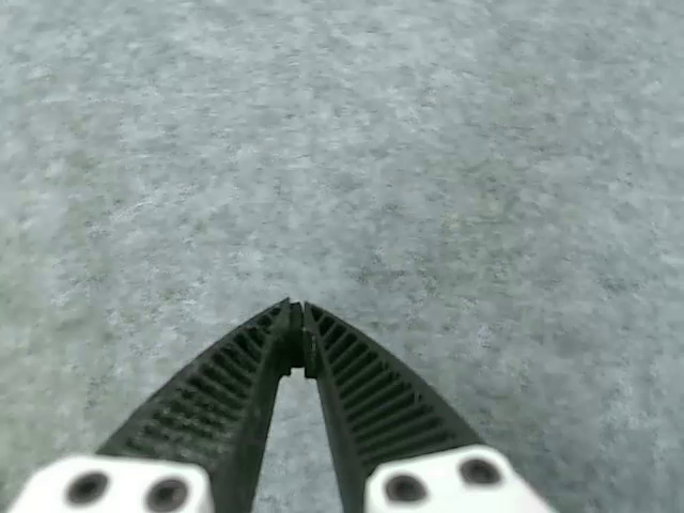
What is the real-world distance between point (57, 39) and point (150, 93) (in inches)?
1.74

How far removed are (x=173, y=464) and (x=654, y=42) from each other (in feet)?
0.800

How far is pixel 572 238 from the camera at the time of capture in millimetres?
187

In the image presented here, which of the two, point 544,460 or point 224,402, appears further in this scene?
point 544,460

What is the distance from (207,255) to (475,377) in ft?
0.345

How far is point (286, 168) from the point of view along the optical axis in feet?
0.613

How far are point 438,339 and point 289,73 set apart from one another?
0.392 ft

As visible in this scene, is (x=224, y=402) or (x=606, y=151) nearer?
(x=224, y=402)

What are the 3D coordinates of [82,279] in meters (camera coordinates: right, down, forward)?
(-0.089, 0.010, 0.172)

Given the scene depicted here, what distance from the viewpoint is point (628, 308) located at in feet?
0.597

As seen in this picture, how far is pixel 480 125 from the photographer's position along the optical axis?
19.6 cm

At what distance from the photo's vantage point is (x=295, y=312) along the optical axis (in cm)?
13.2

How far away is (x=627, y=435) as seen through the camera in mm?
171

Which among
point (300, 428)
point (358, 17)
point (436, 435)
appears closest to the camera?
point (436, 435)

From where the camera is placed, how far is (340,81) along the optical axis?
0.197m

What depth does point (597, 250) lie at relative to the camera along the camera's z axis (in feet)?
0.613

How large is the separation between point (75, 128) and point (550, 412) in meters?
0.203

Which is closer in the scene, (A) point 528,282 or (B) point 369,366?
(B) point 369,366

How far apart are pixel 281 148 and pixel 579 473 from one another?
0.518ft

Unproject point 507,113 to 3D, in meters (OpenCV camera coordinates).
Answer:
(0.069, -0.055, 0.198)

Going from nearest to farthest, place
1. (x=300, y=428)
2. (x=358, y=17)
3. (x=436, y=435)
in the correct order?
(x=436, y=435)
(x=300, y=428)
(x=358, y=17)

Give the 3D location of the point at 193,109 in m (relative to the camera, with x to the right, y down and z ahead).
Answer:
(-0.056, -0.055, 0.190)

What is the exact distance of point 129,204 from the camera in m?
0.179
